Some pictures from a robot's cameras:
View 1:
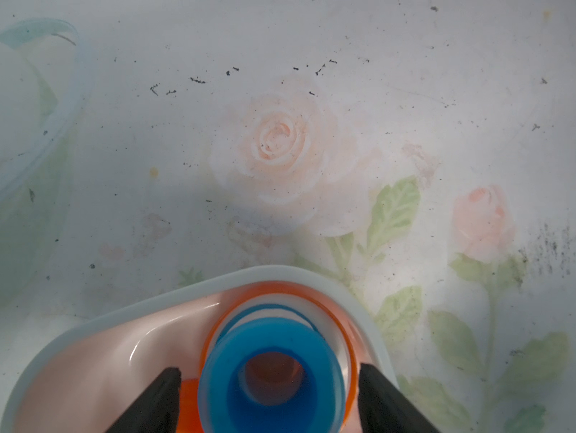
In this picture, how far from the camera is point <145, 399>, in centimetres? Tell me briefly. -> About 6.8 cm.
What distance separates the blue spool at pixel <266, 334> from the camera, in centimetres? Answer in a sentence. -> That's 9.6 cm.
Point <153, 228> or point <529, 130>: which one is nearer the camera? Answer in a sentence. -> That would be point <153, 228>.
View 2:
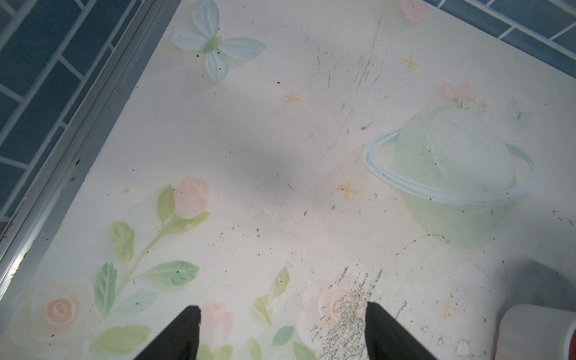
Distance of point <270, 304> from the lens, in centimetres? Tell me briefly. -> Depth: 22.8 cm.
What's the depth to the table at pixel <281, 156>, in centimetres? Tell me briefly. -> Around 25.8 cm.
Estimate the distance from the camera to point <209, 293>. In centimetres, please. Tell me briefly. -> Close to 22.1 cm.
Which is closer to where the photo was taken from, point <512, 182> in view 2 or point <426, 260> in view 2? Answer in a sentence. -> That's point <426, 260> in view 2.
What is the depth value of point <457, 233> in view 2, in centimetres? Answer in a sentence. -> The depth is 27.4 cm.
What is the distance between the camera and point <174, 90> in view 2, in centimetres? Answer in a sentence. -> It's roughly 25.5 cm from the lens.
